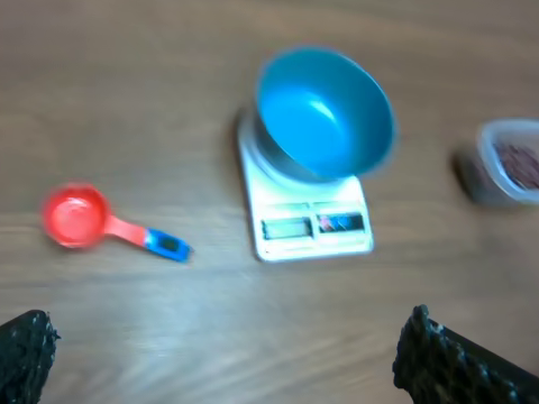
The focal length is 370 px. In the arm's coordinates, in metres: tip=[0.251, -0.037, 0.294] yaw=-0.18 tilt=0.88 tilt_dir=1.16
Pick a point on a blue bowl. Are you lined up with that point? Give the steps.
Blue bowl: at (321, 100)
Going straight down, the gripper lands at: (150, 348)
Offset right in the image ≈ 0.188 m
Offset up in the image ≈ 0.302 m
Image right, in the arm's axes = (cos(yaw), sin(yaw)) = (cos(-0.18), sin(-0.18)) = (0.984, -0.179)
Image up, in the arm's axes = (-sin(yaw), cos(yaw)) = (0.179, 0.984)
Move = offset right * image right + offset up * image up = 0.188 * (0.984, -0.179) + 0.302 * (0.179, 0.984) = (0.239, 0.264) m
New position = tip + move = (0.251, -0.037) + (0.239, 0.264) = (0.490, 0.227) m
Distance to move = sqrt(0.239^2 + 0.264^2) = 0.356 m
Lined up (within 0.02 m)? 0.356 >= 0.02, so no
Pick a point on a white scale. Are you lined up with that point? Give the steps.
White scale: at (311, 218)
Going straight down, the gripper lands at: (150, 348)
Offset right in the image ≈ 0.177 m
Offset up in the image ≈ 0.149 m
Image right, in the arm's axes = (cos(yaw), sin(yaw)) = (cos(-0.18), sin(-0.18)) = (0.984, -0.179)
Image up, in the arm's axes = (-sin(yaw), cos(yaw)) = (0.179, 0.984)
Move = offset right * image right + offset up * image up = 0.177 * (0.984, -0.179) + 0.149 * (0.179, 0.984) = (0.201, 0.115) m
New position = tip + move = (0.251, -0.037) + (0.201, 0.115) = (0.452, 0.078) m
Distance to move = sqrt(0.201^2 + 0.115^2) = 0.232 m
Lined up (within 0.02 m)? 0.232 >= 0.02, so no
